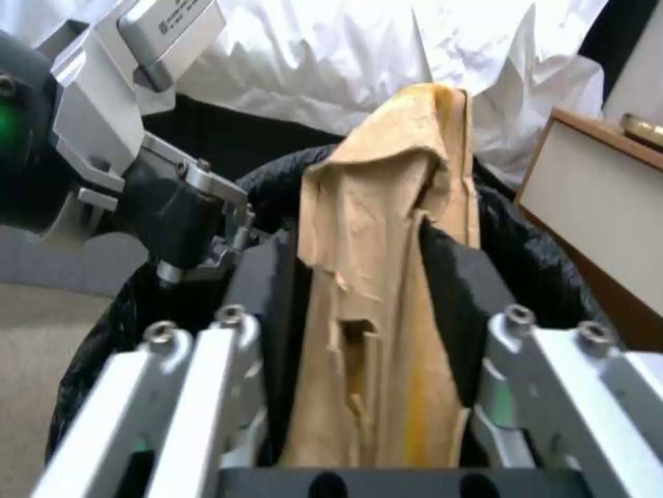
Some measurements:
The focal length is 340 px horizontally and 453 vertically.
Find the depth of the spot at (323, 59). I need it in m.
0.522
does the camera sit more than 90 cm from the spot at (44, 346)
No
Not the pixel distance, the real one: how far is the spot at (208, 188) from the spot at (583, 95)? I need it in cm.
102.5
